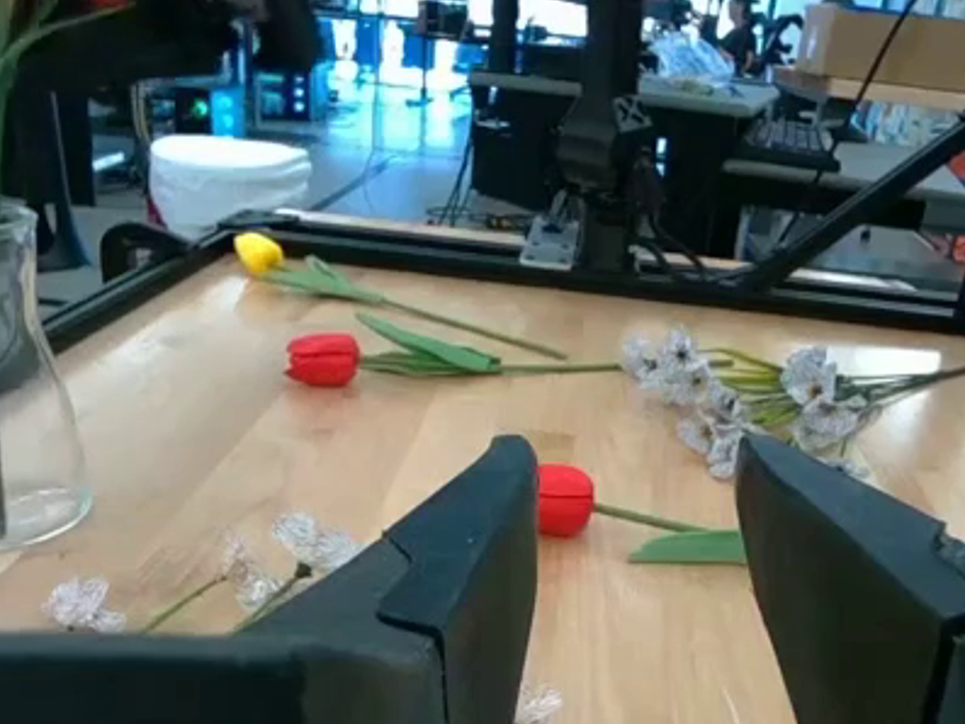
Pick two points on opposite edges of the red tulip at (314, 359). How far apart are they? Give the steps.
Physical size ≈ 4.3 cm
Edges: (290, 359), (358, 359)
Apparent size = 358 - 290 = 68 px
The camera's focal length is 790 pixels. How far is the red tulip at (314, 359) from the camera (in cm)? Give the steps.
Depth = focal length · physical size / apparent size = 790 · 4.3 / 68 = 50.0 cm
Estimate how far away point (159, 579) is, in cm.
34.0
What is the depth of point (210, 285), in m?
0.671
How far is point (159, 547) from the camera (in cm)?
35.8
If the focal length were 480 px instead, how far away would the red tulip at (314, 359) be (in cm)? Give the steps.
Depth = focal length · physical size / apparent size = 480 · 4.3 / 68 = 30.4 cm
